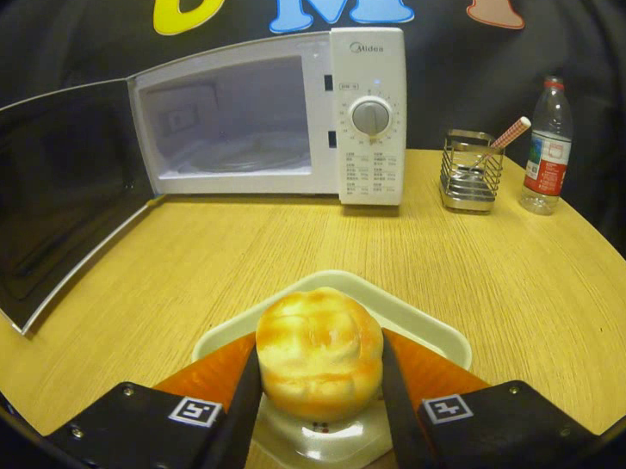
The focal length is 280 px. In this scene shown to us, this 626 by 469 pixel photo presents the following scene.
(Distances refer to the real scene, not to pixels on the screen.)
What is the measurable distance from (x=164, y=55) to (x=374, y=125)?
73.7 cm

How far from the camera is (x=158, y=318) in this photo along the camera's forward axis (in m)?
0.230

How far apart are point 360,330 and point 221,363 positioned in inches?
2.57

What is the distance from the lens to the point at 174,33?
0.515m

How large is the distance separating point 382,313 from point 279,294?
8.3 centimetres

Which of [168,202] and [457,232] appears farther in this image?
[168,202]

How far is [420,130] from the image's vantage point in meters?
0.540

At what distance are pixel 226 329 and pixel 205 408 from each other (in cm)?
12.7

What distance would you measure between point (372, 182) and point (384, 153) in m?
0.044

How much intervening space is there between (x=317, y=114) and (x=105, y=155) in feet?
0.993

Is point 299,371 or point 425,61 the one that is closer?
point 299,371

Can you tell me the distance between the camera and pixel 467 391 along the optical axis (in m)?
0.076

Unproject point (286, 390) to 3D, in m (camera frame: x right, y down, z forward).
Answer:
(-0.012, 0.076, 0.103)

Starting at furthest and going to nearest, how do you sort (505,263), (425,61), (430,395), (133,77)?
(425,61), (133,77), (505,263), (430,395)

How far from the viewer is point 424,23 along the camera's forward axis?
0.391 m

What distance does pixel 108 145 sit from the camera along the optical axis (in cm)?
30.5

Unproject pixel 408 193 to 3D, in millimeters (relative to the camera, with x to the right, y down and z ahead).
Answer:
(139, -69, 392)

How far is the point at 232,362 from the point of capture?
11.1 centimetres

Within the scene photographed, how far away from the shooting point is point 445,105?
49.1 cm

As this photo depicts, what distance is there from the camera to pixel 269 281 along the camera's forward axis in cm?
26.1

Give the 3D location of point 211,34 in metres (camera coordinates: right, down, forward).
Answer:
(-0.273, -0.589, 0.517)

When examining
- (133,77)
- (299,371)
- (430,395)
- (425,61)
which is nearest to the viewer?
(430,395)

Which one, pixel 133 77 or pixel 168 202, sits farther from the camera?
pixel 168 202
